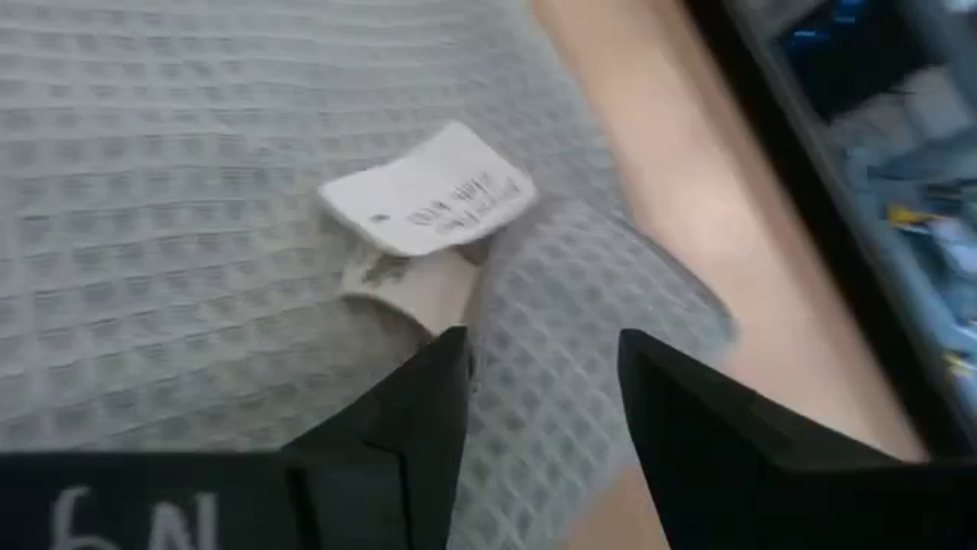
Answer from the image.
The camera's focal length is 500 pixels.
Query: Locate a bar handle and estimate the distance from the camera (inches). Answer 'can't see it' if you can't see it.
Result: can't see it
